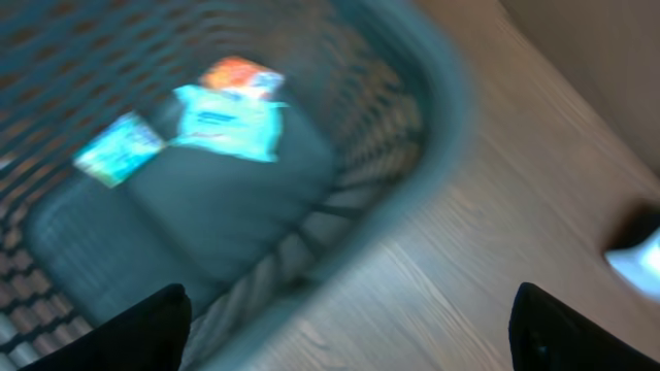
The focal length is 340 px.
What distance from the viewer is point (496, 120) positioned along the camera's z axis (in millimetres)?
511

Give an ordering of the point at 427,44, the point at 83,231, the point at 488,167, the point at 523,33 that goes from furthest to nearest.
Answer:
the point at 523,33 → the point at 488,167 → the point at 83,231 → the point at 427,44

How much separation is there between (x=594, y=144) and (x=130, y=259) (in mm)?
687

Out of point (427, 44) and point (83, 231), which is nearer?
point (427, 44)

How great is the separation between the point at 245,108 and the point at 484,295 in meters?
0.415

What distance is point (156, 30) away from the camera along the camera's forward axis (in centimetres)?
32.6

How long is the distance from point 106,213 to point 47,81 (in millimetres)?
174

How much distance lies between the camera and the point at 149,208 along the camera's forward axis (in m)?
0.413

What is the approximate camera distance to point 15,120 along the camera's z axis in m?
0.298

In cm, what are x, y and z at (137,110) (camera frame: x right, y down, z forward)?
(-23.0, -9.0, 39.4)

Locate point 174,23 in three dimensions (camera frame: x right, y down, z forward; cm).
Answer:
(-15.8, -16.5, 33.4)

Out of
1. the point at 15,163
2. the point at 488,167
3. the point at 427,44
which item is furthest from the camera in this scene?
the point at 488,167

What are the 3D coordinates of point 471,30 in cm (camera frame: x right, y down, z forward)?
(22.2, -24.7, 52.6)

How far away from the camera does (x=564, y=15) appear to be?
491 mm

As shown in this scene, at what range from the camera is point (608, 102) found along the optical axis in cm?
51.6

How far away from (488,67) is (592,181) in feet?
0.787

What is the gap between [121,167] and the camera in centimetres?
38.9

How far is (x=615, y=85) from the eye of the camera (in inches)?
19.41

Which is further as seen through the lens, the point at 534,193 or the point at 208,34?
the point at 534,193

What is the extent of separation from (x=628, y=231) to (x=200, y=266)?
62.7cm

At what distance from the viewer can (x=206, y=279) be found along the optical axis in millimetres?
412

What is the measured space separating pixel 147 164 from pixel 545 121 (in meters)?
0.578

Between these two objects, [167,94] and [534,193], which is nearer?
[167,94]
